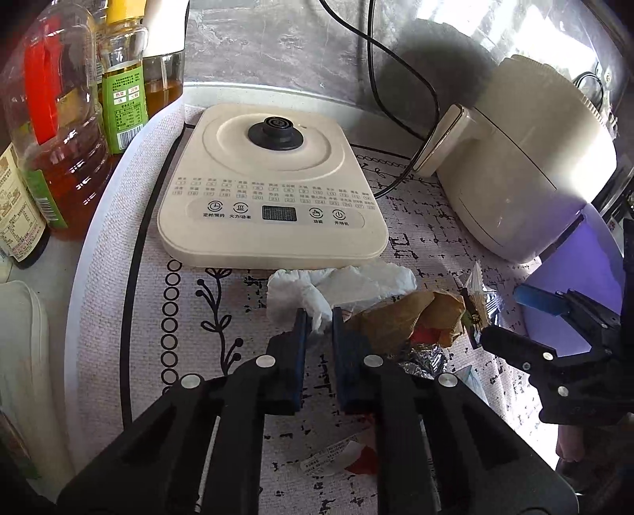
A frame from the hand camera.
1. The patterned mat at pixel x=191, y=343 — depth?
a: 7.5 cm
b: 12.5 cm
b
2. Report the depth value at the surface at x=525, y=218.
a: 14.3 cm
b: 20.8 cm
b
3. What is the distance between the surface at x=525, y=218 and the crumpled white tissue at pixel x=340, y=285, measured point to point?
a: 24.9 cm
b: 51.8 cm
a
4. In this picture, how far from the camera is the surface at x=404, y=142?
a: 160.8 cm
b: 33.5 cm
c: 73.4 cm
b
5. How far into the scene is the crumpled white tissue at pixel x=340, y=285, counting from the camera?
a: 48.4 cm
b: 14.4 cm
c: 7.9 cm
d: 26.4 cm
b
